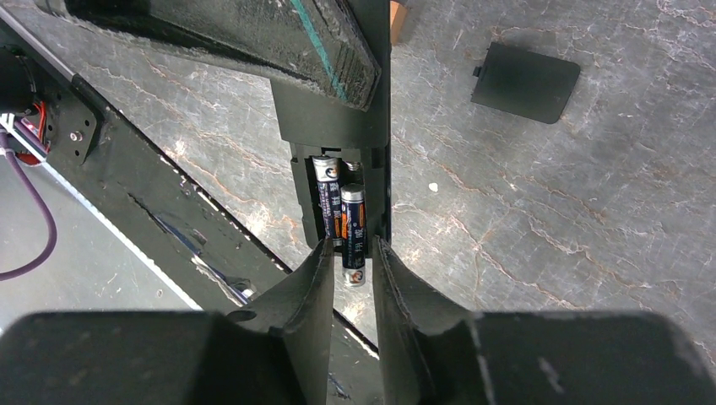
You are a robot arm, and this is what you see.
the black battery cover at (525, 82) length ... 61 mm
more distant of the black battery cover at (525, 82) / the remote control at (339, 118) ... The black battery cover
